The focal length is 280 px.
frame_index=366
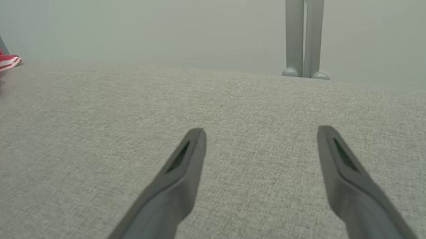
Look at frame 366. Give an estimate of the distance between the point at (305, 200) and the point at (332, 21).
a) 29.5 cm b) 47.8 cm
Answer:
b)
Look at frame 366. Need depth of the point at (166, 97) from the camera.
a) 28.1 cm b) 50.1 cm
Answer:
a)
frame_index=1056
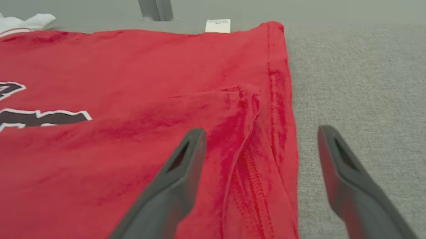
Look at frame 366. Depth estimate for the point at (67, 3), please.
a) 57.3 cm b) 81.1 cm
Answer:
b)
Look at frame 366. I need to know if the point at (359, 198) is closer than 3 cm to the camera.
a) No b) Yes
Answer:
a)
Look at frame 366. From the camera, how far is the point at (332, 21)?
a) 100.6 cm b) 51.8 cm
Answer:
b)
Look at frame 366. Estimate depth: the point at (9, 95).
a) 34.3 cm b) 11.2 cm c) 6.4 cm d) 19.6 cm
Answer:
a)
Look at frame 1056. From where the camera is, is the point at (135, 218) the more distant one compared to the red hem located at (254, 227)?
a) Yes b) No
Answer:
b)
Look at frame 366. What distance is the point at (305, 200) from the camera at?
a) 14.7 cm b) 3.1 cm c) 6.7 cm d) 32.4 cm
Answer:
a)
